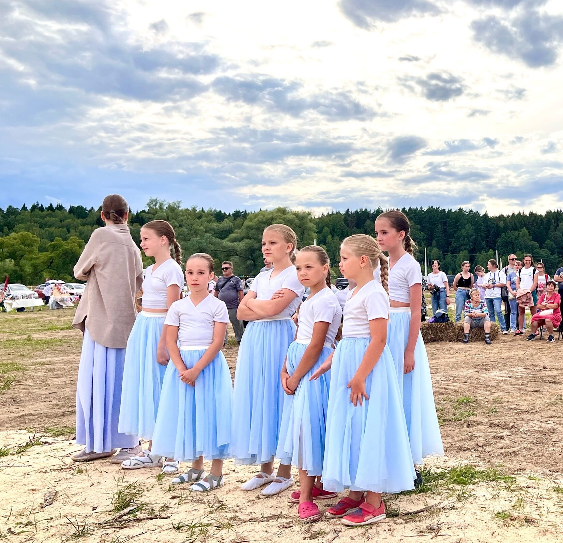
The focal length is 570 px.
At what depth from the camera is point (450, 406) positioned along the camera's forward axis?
7.01 meters

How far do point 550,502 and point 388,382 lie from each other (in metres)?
1.43

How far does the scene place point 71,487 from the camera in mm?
4424

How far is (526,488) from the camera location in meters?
4.07

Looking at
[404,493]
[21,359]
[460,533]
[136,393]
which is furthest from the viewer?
[21,359]

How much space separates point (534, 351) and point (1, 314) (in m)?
30.7

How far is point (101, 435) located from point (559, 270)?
1337 centimetres

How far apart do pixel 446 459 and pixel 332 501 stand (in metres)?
1.37

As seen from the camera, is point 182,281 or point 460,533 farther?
point 182,281

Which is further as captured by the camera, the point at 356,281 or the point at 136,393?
the point at 136,393

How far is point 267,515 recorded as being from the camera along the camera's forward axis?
3.73m

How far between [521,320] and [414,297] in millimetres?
12983

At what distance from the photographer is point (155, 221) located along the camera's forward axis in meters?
5.13

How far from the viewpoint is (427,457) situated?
15.7ft

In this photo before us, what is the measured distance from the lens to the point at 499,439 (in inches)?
216

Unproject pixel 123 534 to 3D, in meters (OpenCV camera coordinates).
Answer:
(-0.97, 1.62, 3.53)

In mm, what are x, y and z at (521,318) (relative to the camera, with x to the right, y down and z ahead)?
(6543, 1278, 15620)

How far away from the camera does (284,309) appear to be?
4.11m

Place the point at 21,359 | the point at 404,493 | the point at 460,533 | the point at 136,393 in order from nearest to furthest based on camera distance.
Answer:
1. the point at 460,533
2. the point at 404,493
3. the point at 136,393
4. the point at 21,359

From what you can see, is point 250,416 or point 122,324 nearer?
point 250,416

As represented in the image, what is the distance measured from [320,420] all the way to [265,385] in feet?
1.78

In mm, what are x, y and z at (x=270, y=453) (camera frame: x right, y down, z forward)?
(-81, 1291, 4077)

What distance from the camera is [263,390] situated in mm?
4143
